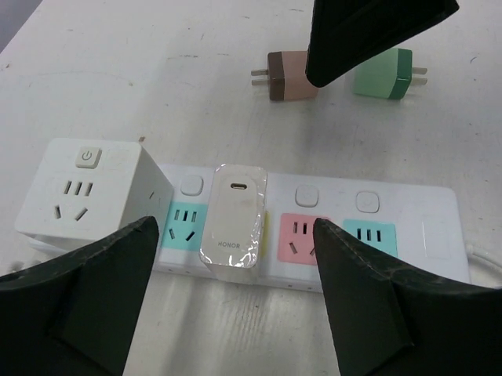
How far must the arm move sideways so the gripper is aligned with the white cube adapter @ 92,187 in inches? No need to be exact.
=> 3 inches to the left.
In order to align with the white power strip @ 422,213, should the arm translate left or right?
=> Right.
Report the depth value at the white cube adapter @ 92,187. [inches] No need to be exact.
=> 6 inches.
